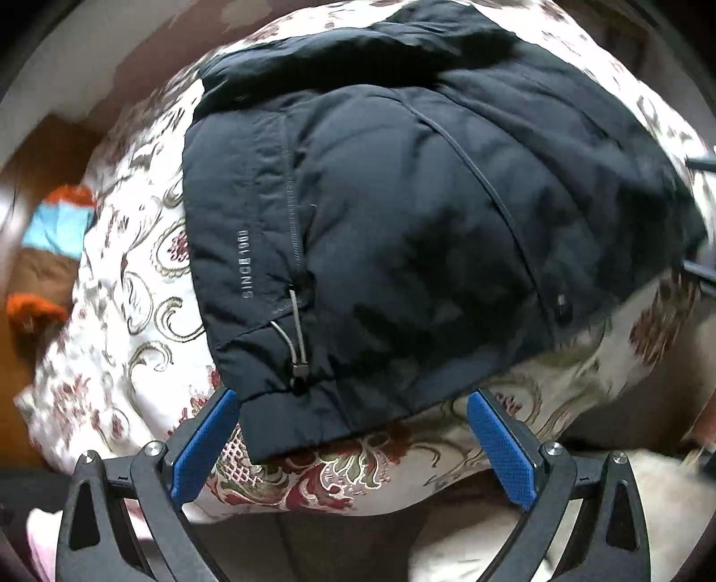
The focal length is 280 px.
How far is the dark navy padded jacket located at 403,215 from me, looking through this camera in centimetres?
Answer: 16.0
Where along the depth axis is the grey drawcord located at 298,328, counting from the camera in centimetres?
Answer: 17.7
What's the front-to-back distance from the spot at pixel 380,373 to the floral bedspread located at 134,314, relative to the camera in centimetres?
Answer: 6.1
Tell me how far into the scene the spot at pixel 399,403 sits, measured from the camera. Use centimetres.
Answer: 16.7
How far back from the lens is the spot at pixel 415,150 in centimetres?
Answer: 17.8
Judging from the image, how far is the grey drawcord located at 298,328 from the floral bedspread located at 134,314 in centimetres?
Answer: 21.0
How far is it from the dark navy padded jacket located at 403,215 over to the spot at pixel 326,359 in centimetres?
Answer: 10.4
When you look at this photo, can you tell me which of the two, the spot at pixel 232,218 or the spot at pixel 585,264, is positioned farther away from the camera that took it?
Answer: spot at pixel 232,218
